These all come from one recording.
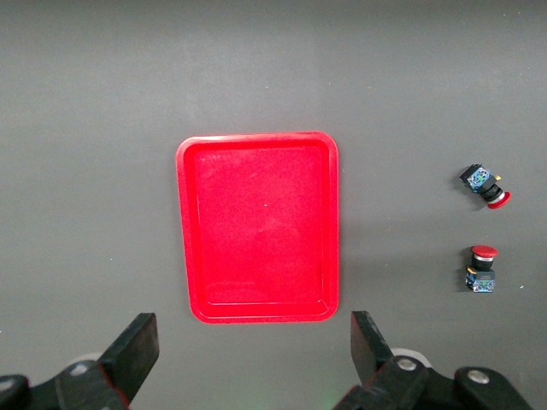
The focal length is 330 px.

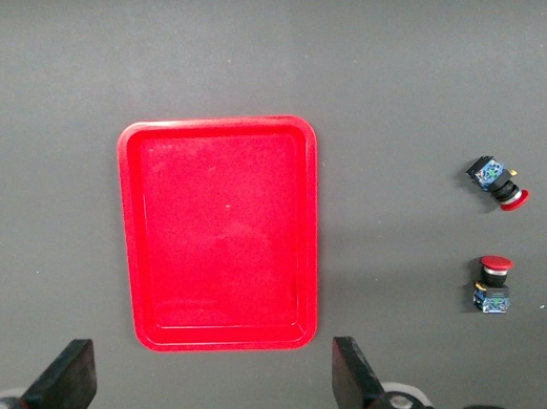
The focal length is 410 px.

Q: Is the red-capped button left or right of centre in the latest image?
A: Right
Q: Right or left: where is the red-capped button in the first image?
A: Right
